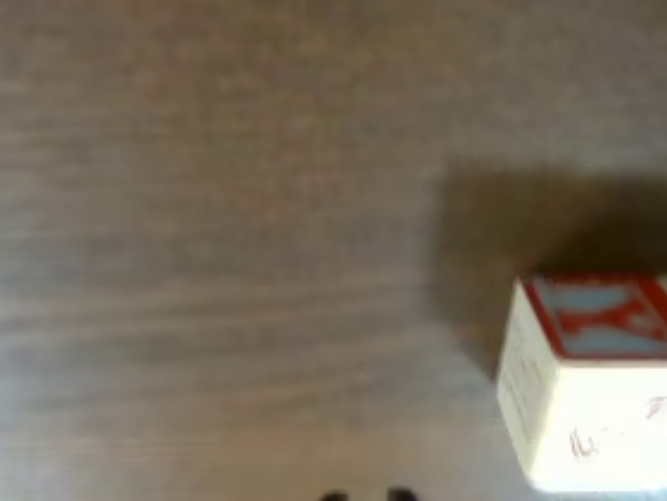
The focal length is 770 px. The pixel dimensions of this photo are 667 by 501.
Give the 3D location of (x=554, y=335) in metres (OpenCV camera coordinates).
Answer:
(0.042, 0.016, 0.143)

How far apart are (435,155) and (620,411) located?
0.195ft

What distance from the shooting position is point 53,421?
0.174 m

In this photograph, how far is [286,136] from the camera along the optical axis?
143 mm

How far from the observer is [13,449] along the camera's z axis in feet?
0.582

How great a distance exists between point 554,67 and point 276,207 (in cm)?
5.8

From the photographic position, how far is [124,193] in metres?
0.147

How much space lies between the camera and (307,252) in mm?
156

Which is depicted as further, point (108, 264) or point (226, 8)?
point (108, 264)

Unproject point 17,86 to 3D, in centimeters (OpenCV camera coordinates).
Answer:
(-5.4, -2.8, 13.6)

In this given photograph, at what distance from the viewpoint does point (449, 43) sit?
13.6 cm

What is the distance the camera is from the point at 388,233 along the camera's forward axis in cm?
15.5

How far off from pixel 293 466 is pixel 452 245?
0.069 m

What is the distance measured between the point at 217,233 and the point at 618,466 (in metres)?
0.091

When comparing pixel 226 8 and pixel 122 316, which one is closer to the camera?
pixel 226 8

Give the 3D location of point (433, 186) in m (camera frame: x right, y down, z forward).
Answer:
(0.020, -0.012, 0.150)

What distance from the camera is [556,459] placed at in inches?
5.79

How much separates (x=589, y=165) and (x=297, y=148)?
0.188ft

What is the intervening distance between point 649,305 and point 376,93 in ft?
0.230

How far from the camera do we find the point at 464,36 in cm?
13.5

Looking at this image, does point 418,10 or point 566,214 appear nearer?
point 418,10
